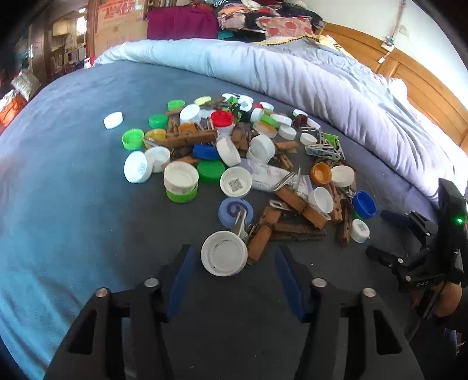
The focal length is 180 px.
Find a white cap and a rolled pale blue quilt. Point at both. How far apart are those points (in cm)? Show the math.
White cap: at (224, 253), depth ≈ 11.9 cm
Rolled pale blue quilt: at (292, 76), depth ≈ 31.3 cm
Offset in the image plane ≈ 34.3 cm
Depth offset = 31.3 - 11.9 = 19.4 cm
Total distance = √(offset in the image plane² + depth offset²) = √(34.3² + 19.4²) = 39.4 cm
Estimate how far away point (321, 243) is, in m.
0.160
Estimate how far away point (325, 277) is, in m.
0.137
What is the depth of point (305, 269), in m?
0.083
